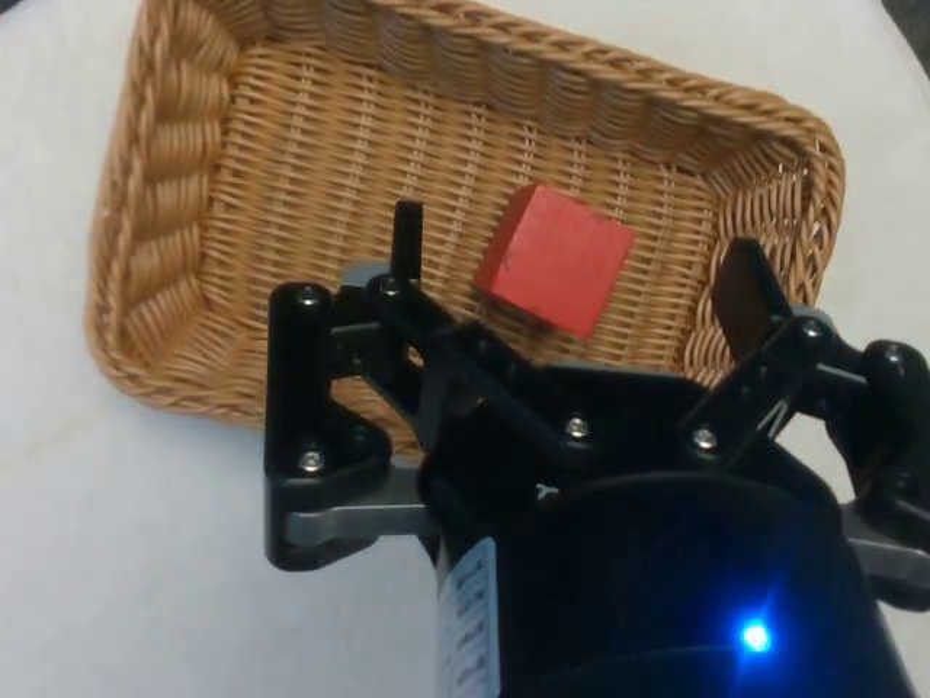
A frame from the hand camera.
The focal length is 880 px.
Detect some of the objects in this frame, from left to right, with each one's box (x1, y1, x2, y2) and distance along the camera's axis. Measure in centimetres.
brown wicker basket: [87, 0, 844, 426], 40.4 cm
red cube: [475, 185, 635, 337], 38.1 cm

